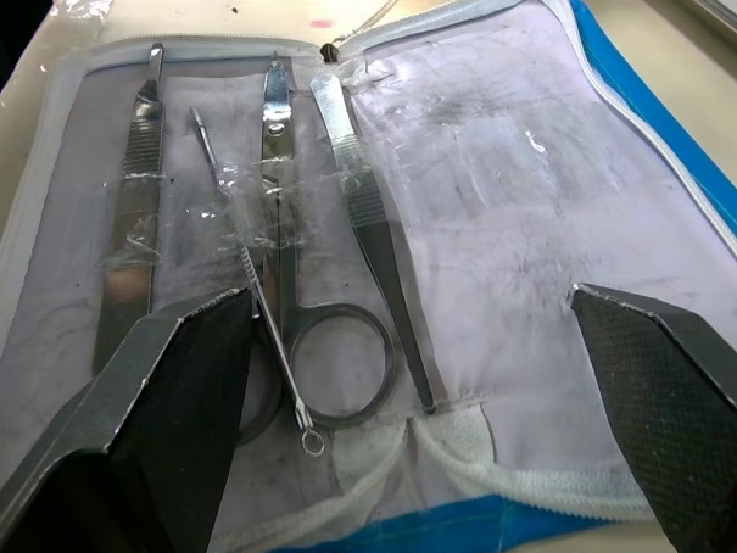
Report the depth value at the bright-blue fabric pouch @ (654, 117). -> It's 14.1 cm away.
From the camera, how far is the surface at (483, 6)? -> Close to 17.8 cm.
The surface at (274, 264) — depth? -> It's roughly 11.5 cm from the lens.
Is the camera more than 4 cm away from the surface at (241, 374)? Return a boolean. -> True
